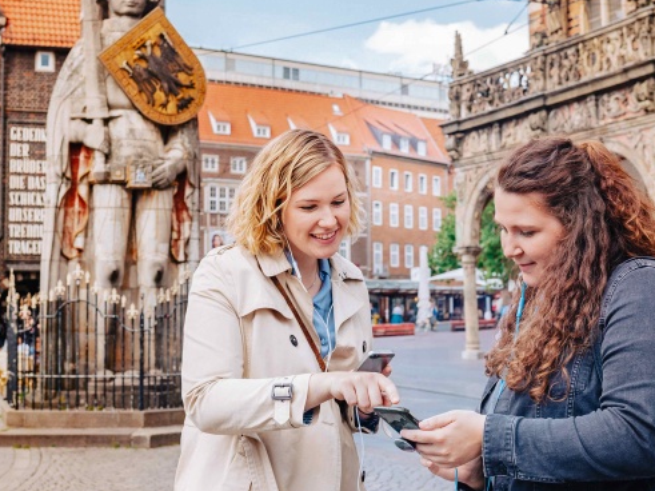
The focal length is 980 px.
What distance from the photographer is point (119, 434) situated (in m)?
10.3

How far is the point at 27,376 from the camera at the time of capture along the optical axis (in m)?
10.9

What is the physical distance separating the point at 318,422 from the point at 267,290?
33 cm

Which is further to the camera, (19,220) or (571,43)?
(19,220)

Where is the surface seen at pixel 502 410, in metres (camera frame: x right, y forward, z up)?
(0.36, 2.02, -0.34)

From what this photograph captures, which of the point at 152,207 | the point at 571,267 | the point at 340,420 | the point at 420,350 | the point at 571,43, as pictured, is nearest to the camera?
the point at 571,267

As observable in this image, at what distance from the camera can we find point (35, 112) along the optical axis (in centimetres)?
3271

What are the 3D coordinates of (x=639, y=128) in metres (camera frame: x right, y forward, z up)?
(5.89, 18.55, 2.21)

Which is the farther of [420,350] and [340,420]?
[420,350]

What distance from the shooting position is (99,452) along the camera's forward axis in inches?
388

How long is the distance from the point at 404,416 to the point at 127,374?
969cm

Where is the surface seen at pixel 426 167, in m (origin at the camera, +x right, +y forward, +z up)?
(7.02, 69.64, 5.57)

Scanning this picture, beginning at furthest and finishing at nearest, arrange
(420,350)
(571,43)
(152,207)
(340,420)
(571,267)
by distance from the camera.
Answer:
(420,350), (571,43), (152,207), (340,420), (571,267)

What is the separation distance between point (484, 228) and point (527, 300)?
4676cm

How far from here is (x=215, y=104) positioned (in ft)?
196

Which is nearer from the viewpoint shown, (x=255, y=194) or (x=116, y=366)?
(x=255, y=194)

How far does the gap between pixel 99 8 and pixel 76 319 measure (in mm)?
3654

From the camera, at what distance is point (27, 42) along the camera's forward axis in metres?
32.8

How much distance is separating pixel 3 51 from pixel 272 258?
32867mm

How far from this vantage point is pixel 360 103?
69.0 m

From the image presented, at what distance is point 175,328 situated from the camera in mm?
11071

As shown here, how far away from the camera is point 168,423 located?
1077cm

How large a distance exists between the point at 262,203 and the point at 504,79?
2082 cm
